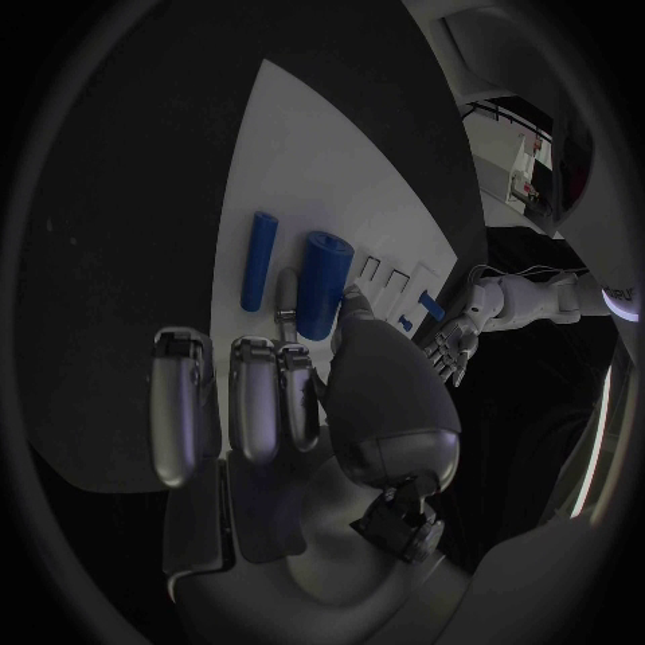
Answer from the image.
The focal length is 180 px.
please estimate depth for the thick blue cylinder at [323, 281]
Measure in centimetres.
10.5
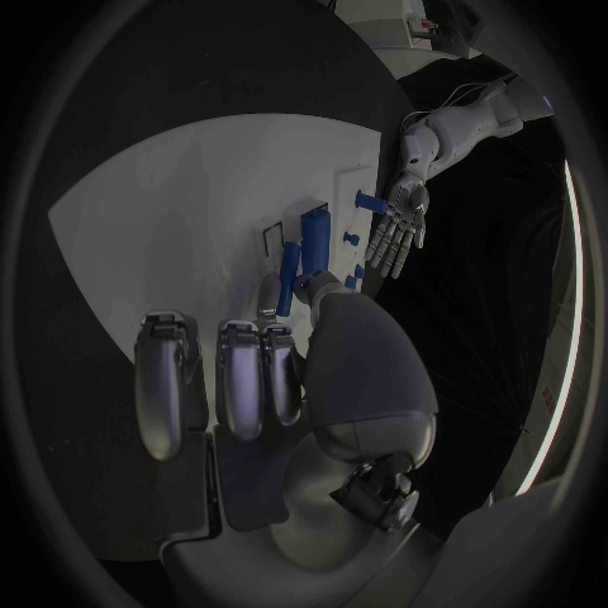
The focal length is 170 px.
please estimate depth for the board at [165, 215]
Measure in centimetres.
7.1
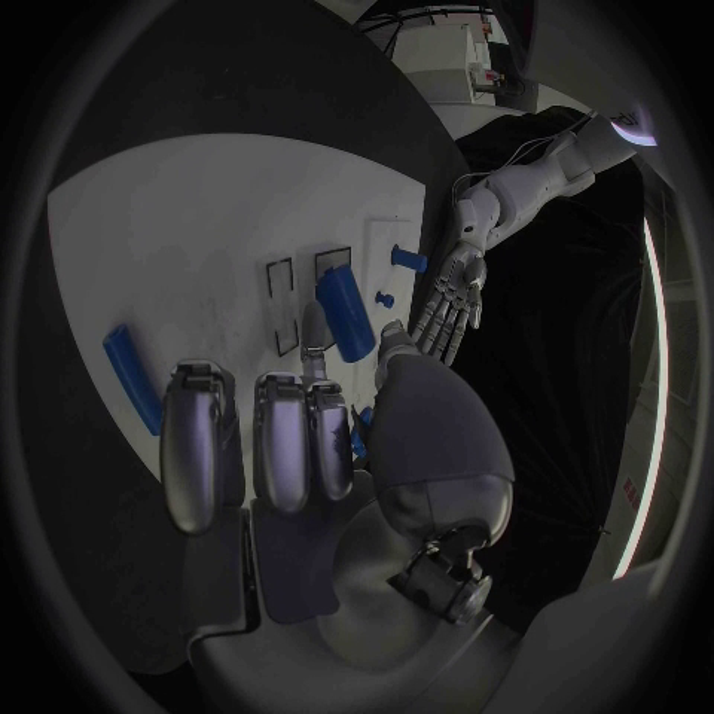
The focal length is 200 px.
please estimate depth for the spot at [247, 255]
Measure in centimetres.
9.9
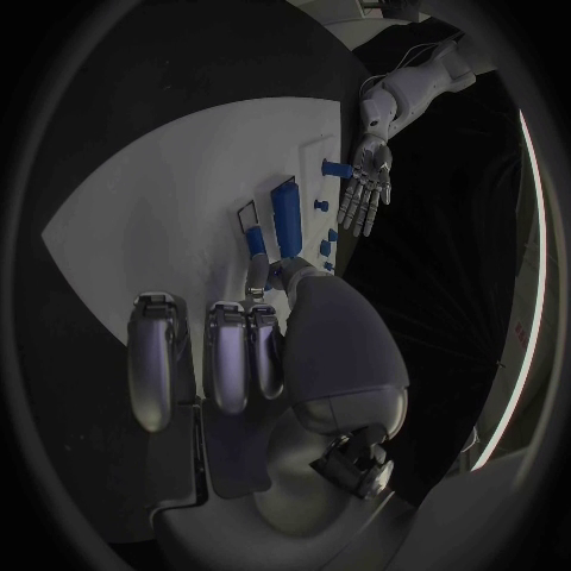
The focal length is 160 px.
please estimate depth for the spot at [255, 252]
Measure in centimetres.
13.7
